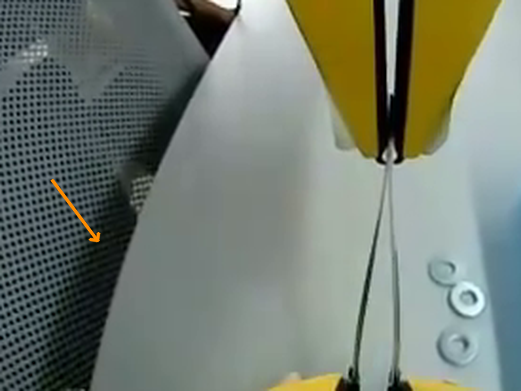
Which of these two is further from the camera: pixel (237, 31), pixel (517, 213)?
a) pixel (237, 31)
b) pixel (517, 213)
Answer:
a) pixel (237, 31)
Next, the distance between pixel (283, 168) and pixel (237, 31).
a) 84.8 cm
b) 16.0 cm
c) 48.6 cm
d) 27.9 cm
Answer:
b) 16.0 cm
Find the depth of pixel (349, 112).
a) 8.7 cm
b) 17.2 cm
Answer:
a) 8.7 cm
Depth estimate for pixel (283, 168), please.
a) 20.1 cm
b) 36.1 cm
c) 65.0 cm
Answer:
a) 20.1 cm
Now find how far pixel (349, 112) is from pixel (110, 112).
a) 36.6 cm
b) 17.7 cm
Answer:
b) 17.7 cm
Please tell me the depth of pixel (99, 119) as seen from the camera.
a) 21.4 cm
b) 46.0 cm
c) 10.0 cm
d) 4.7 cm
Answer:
a) 21.4 cm
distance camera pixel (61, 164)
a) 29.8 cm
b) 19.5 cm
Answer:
b) 19.5 cm
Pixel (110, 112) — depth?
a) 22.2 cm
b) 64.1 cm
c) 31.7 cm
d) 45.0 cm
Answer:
a) 22.2 cm
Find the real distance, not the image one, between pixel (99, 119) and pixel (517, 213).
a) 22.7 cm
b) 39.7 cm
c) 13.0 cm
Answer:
a) 22.7 cm
